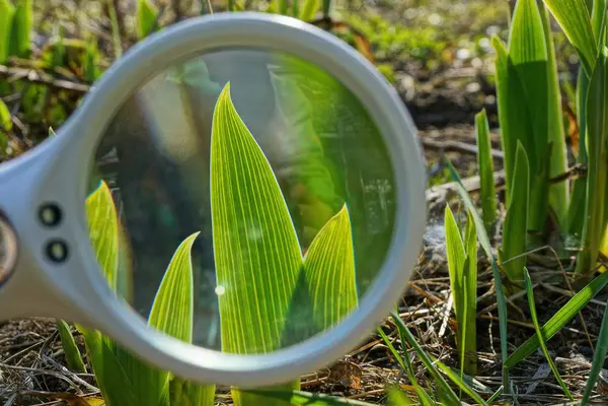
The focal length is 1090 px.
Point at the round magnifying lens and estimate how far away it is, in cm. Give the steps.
Location: (241, 200)
Opposite edges: (92, 179), (393, 218)
Size in pixels = √((393 - 92)² + (218 - 179)²) = 304 px
Physical size ≈ 7.4 cm
Distance = focal length × physical size / size in pixels = 1090 × 7.4 / 304 = 26.5 cm
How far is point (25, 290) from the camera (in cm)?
24.1
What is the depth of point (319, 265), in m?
0.270
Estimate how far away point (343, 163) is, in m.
0.267
